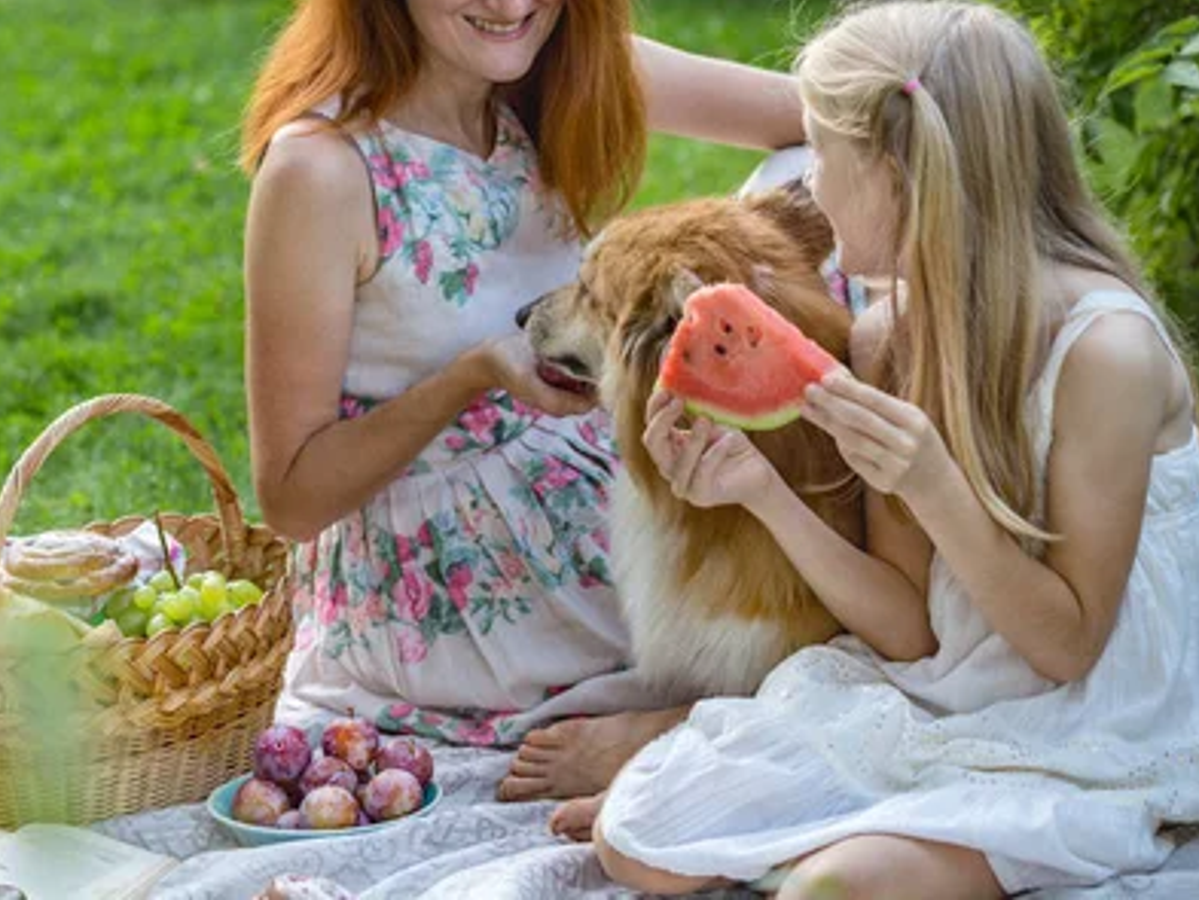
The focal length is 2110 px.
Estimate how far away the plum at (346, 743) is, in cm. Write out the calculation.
Edges: (320, 745), (378, 745)
Physical size: about 10.0 cm
Size in pixels = 378 - 320 = 58 px
Distance from the camera = focal length * physical size / size in pixels = 2110 * 10.0 / 58 = 363.8 cm
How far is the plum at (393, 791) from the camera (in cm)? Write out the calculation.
Edges: (361, 794), (424, 794)
Physical size: about 10.6 cm
Size in pixels = 424 - 361 = 63 px
Distance from the camera = focal length * physical size / size in pixels = 2110 * 10.6 / 63 = 355.0 cm
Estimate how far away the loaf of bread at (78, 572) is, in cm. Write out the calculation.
Edges: (3, 547), (131, 582)
Physical size: about 22.7 cm
Size in pixels = sqrt((131 - 3)^2 + (582 - 547)^2) = 133 px
Distance from the camera = focal length * physical size / size in pixels = 2110 * 22.7 / 133 = 360.1 cm
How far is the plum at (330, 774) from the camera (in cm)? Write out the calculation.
Edges: (302, 777), (358, 780)
Physical size: about 9.6 cm
Size in pixels = sqrt((358 - 302)^2 + (780 - 777)^2) = 56 px
Distance from the camera = focal length * physical size / size in pixels = 2110 * 9.6 / 56 = 361.7 cm
